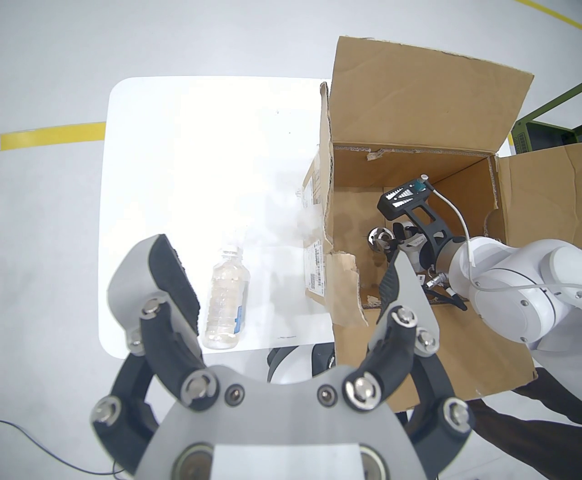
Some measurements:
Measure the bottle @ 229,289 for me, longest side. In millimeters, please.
Roughly 180 millimeters at its longest.
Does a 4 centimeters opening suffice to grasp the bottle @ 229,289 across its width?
Nope.
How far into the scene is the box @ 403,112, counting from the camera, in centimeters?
Roughly 26.8 centimeters.
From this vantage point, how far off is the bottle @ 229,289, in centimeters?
About 40.1 centimeters from the camera.
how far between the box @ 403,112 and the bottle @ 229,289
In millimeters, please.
My estimate is 381 millimeters.
